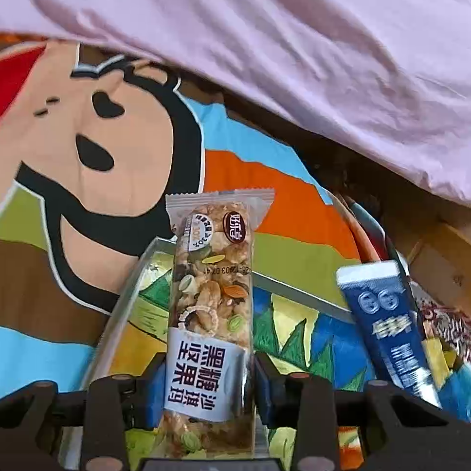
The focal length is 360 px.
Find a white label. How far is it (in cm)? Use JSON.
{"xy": [203, 381], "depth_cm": 13.2}
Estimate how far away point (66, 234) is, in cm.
27.2
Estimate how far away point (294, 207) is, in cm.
41.0
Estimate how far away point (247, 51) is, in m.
0.422
